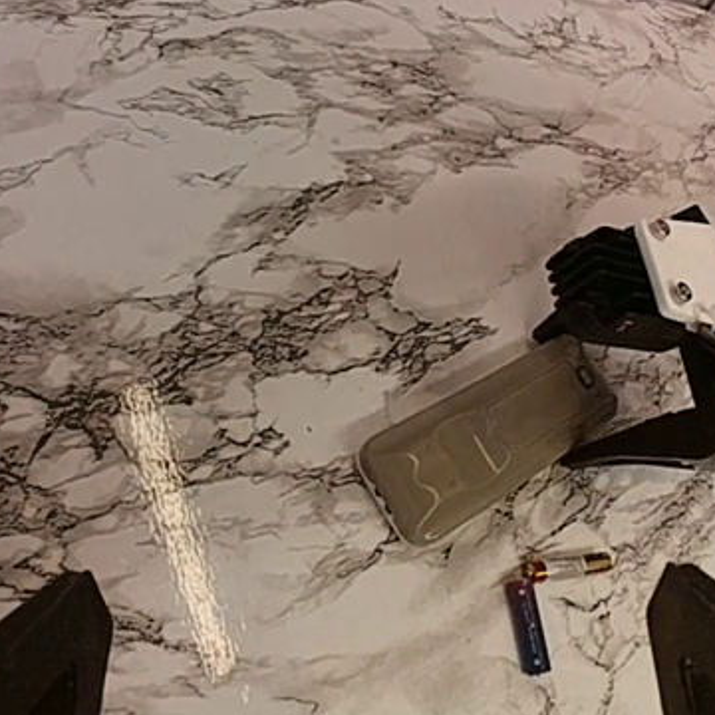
to get centred horizontally in the frame, the purple-wrapped cylindrical battery needs to go left.
Horizontally, the gripper falls on this side of the slim grey-tan rectangular remote control in the photo: left
the on-screen vertical direction for getting the slim grey-tan rectangular remote control to the purple-wrapped cylindrical battery is down
